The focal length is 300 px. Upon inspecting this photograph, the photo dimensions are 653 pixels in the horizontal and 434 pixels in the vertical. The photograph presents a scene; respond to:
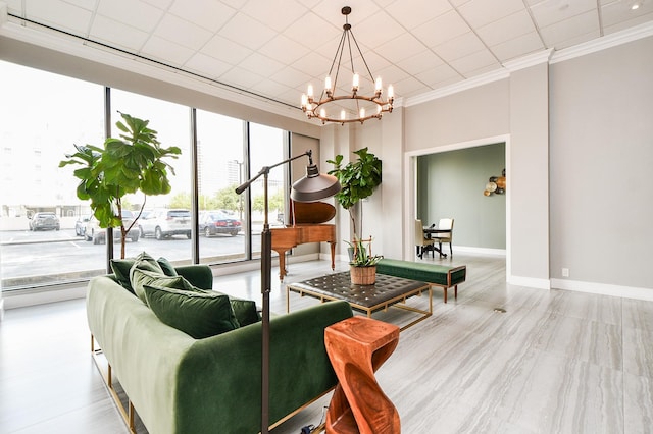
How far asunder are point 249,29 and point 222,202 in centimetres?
304

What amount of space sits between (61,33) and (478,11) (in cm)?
490

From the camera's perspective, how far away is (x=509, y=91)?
15.5ft

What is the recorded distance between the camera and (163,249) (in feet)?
16.2

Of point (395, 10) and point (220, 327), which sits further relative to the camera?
point (395, 10)

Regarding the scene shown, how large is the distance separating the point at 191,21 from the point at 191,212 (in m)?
2.91

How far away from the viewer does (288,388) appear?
1.37 meters

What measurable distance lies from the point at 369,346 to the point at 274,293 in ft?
10.5

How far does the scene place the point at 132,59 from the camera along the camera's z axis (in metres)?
4.18

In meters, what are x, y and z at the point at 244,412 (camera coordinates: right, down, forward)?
(-0.33, 0.79, 1.20)

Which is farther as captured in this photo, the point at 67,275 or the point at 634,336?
the point at 67,275

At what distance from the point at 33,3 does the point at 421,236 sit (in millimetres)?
7023

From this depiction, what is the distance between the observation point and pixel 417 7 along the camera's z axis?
319 cm

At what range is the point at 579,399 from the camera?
1832 millimetres

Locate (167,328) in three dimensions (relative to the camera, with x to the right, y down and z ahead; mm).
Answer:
(-683, 481, 1271)

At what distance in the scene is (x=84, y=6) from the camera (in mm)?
3145

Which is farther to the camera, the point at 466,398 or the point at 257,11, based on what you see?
the point at 257,11

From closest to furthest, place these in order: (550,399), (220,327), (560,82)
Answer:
(220,327) → (550,399) → (560,82)

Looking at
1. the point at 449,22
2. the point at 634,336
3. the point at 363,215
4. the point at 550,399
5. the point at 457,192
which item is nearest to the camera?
the point at 550,399

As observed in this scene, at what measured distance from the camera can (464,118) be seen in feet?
17.2

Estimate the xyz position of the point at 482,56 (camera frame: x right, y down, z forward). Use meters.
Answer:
(2.27, -2.34, 4.30)

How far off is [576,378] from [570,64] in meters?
4.31

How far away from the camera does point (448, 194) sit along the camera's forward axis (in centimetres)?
871
